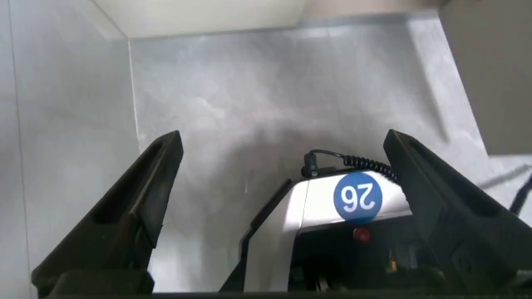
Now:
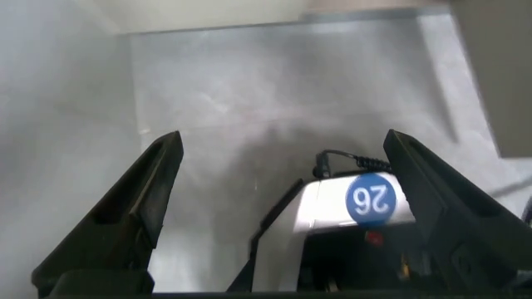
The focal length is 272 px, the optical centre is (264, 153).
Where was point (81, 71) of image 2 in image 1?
[79, 76]
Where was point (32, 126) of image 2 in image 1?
[35, 132]
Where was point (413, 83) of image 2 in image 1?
[404, 85]
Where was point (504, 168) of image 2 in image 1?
[493, 166]
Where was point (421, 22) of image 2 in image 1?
[411, 26]
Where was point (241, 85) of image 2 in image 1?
[237, 88]
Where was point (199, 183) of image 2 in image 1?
[196, 186]
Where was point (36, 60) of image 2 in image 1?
[37, 67]
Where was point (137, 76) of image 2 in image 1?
[133, 81]
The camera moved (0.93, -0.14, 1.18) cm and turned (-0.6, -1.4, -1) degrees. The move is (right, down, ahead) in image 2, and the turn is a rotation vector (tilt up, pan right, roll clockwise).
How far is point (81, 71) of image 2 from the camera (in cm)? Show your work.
In image 1: (79, 76)
Lens distortion: small
With the camera's turn undone = (79, 76) rotated by (0.6, 1.4, 1) degrees = (89, 71)
Parallax in x = 89 - 81 = 8 px, too small to triangulate
Estimated depth ≈ 48.1 cm
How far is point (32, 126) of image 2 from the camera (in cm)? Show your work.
In image 1: (35, 132)
Lens distortion: small
With the camera's turn undone = (35, 132) rotated by (0.6, 1.4, 1) degrees = (46, 126)
Parallax in x = 46 - 32 = 14 px
Pixels from centre = 46 - 264 = -218 px
Depth = (focal length · move right - pixels from centre · move ahead) / parallax = (272 · 0.93 - (-218) · 1.18) / 14 = (252.96 - (-257.24)) / 14 = 510.2 / 14 = 36.4 cm
